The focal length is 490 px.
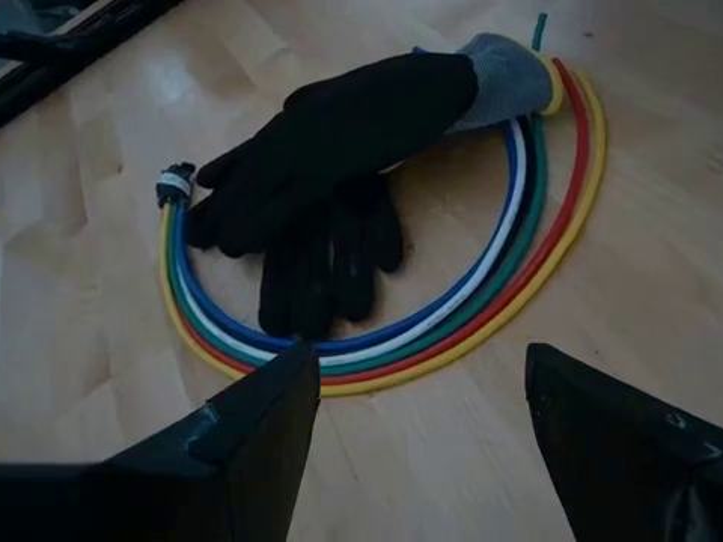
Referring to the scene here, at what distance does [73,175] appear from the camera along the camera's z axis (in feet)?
1.469

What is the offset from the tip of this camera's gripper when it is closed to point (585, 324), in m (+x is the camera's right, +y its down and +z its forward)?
(0.082, 0.003, 0.096)

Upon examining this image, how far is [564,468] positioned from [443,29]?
0.342 metres

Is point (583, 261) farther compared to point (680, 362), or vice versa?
point (583, 261)

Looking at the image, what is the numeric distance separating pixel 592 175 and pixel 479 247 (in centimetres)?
6.6

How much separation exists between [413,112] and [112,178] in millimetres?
290

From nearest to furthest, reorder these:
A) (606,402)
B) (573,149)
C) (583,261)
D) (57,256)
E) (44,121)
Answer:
(606,402)
(583,261)
(573,149)
(57,256)
(44,121)

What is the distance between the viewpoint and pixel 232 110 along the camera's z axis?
40.3 centimetres

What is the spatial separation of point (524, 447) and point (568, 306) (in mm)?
64

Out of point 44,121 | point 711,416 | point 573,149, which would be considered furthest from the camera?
point 44,121

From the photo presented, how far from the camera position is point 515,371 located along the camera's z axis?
0.674 ft

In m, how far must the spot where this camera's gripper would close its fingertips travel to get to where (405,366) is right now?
0.116

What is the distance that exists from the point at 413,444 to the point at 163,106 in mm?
389

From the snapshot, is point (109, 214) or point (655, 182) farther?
point (109, 214)

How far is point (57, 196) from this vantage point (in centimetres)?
43.6

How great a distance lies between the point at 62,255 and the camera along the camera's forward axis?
0.384 meters

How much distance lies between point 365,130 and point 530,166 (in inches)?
3.48

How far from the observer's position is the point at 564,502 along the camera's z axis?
8.6cm

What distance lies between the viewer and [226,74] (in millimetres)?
438

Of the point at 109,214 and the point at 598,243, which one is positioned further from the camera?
the point at 109,214

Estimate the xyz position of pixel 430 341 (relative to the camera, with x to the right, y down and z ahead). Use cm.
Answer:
(3.1, 3.2, 22.2)

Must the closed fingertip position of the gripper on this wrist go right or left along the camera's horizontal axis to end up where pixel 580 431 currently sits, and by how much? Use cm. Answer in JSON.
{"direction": "right", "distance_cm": 2.3}

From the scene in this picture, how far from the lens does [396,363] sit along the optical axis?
223 mm

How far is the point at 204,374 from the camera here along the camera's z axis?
0.879 ft

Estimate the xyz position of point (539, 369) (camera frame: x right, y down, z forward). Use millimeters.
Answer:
(35, 19, 93)

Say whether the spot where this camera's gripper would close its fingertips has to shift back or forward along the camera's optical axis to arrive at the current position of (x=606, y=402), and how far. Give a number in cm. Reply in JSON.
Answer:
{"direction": "back", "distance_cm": 3.6}

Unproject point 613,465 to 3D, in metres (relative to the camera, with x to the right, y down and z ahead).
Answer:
(0.037, 0.029, 0.071)
